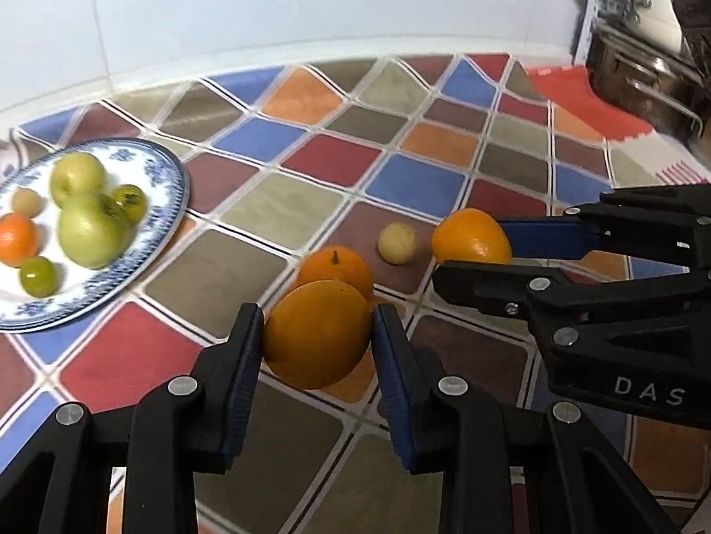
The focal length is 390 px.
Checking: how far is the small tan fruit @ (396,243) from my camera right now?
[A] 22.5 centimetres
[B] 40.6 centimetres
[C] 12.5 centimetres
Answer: [A]
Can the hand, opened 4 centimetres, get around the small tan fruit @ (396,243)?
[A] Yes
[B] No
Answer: [A]
